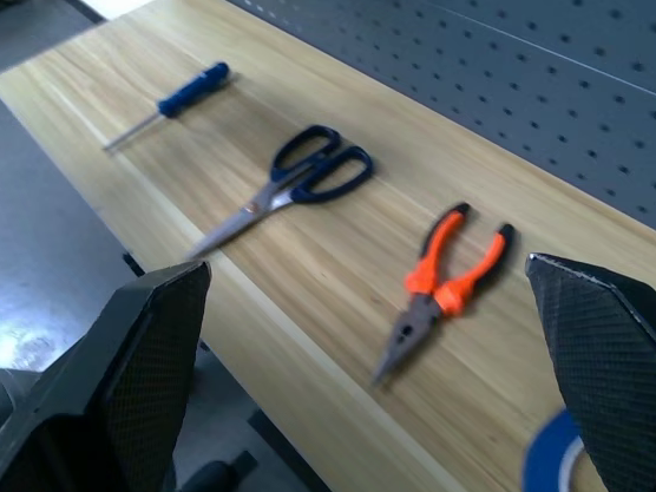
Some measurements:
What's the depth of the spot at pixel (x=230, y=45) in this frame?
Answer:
53.3 cm
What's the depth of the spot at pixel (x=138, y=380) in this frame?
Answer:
6.7 cm
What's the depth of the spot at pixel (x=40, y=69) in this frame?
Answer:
54.0 cm
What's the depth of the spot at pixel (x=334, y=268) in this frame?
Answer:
34.7 cm
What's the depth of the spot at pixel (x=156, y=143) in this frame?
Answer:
44.5 cm
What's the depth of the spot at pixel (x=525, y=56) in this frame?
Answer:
34.1 cm
